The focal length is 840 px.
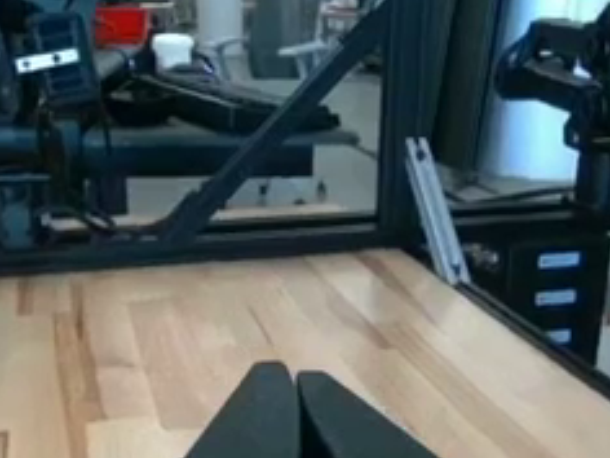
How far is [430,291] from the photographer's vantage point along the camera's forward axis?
53.5 centimetres

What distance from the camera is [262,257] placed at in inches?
23.25

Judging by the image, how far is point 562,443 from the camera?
1.263 feet

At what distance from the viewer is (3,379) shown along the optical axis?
417 millimetres

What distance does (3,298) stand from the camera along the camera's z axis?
50.4 centimetres

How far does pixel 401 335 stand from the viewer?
18.73 inches

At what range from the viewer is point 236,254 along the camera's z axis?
22.97 inches
